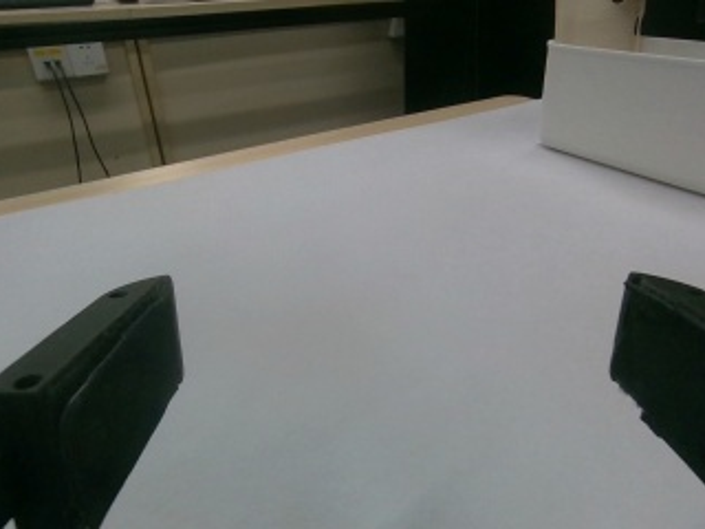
In the actual world, the point at x=441, y=378 is how far from the point at x=67, y=177? I need it in cm. Round it. Answer in a sentence.

distance from the point at x=441, y=378 to the point at x=67, y=177 is roughly 142 centimeters

Does the point at x=360, y=144 sit beyond the 19 centimeters mark from the camera? Reply YES or NO.

YES

From the point at x=360, y=144, how far is the point at x=584, y=153? I need it in cm. Round it. Answer in a sentence.

From the point at x=360, y=144 to the point at x=584, y=153 it is 21 centimeters.

If you measured straight from the point at x=256, y=106 to the point at x=139, y=338 with a ruler, what would you get? I need it in cm. Round it. Reply in plain English.

Straight-line distance, the point at x=256, y=106 to the point at x=139, y=338: 162 centimeters.

is the point at x=67, y=177 nearer to camera compared to the point at x=291, y=349
Reply YES or NO.

NO

Which is the more distant of the point at x=441, y=378 and the point at x=139, y=338? Answer in a sentence.

Between the point at x=441, y=378 and the point at x=139, y=338, the greater distance from the camera belongs to the point at x=441, y=378.

